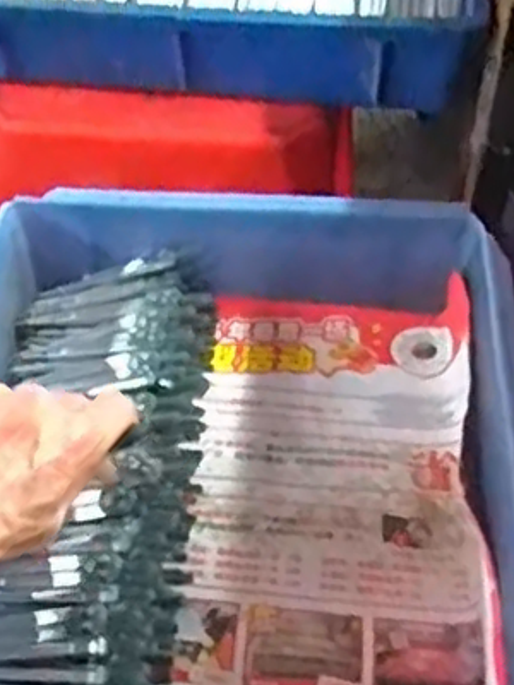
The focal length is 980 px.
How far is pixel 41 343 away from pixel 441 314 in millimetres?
236

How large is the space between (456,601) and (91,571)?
0.578ft

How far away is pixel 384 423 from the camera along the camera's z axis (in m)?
0.552

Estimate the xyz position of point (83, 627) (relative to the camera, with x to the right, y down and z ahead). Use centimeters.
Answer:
(-7.4, 12.2, 40.8)

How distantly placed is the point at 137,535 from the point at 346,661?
0.113m

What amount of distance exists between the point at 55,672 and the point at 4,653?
0.033 metres

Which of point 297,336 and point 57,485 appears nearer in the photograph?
point 57,485

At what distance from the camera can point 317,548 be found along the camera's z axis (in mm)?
490

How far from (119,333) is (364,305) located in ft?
0.521

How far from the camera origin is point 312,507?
0.510m

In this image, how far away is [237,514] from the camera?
505 millimetres

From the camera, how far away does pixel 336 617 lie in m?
0.464

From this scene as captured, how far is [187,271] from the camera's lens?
58.1 centimetres

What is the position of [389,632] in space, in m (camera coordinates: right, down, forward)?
(0.062, 0.136, 0.460)

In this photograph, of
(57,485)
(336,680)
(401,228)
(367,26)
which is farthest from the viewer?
(367,26)

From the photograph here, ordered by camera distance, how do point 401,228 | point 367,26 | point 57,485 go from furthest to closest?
point 367,26 → point 401,228 → point 57,485

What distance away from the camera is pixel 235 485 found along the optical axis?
0.518 meters

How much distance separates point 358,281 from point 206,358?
10.6 cm

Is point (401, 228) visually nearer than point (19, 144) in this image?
Yes

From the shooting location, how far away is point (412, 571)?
1.594ft

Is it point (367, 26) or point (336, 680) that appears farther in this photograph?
point (367, 26)

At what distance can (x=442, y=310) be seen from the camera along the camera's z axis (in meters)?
0.595

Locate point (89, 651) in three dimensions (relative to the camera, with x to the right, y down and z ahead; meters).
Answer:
(-0.069, 0.128, 0.396)
